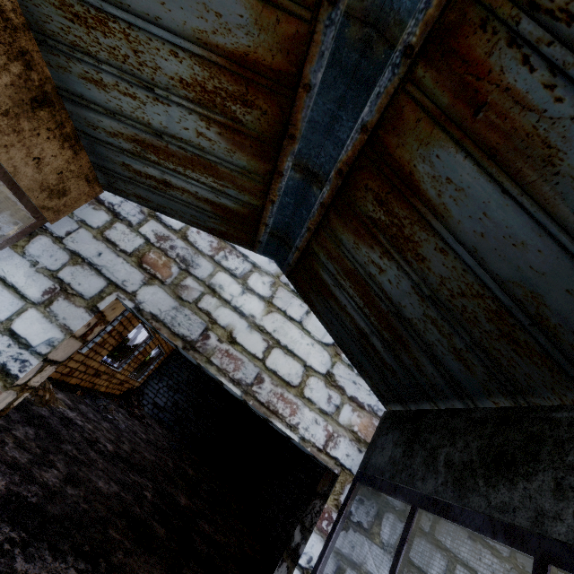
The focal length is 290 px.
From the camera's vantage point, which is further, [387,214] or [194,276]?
[194,276]

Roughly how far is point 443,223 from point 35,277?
9.91ft

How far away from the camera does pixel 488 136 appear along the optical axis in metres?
1.08

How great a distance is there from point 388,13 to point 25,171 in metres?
2.54

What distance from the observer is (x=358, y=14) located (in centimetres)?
119

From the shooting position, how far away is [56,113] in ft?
6.71

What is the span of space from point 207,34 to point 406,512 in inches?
139

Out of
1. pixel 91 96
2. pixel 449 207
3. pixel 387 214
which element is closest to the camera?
pixel 449 207

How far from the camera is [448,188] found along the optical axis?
1.28 m

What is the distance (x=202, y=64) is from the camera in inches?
60.7

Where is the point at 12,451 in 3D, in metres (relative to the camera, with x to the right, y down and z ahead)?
(-3.99, 2.39, 4.16)

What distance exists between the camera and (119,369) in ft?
44.8

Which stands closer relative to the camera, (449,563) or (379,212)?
(379,212)

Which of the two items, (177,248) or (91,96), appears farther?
(177,248)

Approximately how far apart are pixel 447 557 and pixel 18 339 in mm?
3790

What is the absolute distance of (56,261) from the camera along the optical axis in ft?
8.13

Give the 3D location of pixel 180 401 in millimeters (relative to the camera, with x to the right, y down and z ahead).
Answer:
(-6822, 7340, 18422)

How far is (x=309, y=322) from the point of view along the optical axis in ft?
9.31

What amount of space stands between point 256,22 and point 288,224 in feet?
4.37

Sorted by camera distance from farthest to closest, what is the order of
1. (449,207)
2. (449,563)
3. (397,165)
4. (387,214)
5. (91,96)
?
(449,563) → (91,96) → (387,214) → (397,165) → (449,207)

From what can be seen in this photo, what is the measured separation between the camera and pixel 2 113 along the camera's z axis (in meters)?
1.79

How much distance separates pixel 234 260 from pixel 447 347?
79.1 inches

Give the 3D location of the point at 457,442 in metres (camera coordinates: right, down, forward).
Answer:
(1.01, 0.92, 1.70)
